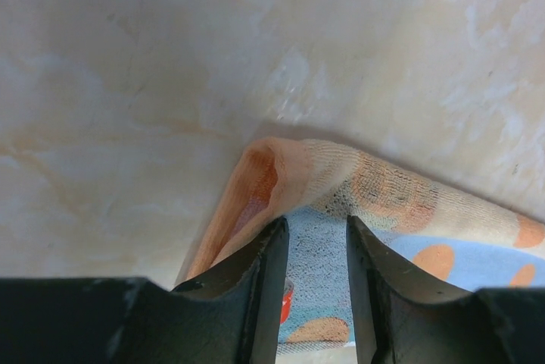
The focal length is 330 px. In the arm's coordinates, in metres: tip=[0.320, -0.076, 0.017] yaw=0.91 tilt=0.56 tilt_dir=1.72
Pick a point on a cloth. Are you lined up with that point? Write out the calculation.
Cloth: at (312, 180)
Going straight down, the gripper lands at: (311, 220)
Error right in the picture: about -0.001 m
Error up in the picture: about 0.023 m
Picture right, in the arm's axes = (cos(yaw), sin(yaw)) = (cos(0.91), sin(0.91)) = (0.614, 0.790)
Picture up, in the arm's axes = (-sin(yaw), cos(yaw)) = (-0.790, 0.614)
Move = error right * picture right + error up * picture up = -0.001 * (0.614, 0.790) + 0.023 * (-0.790, 0.614) = (-0.019, 0.013) m
Goal = tip + move = (0.320, -0.076) + (-0.019, 0.013) = (0.301, -0.063) m
Distance to move = sqrt((-0.019)^2 + 0.013^2) = 0.023 m
Lined up (within 0.02 m)? 0.023 >= 0.02, so no
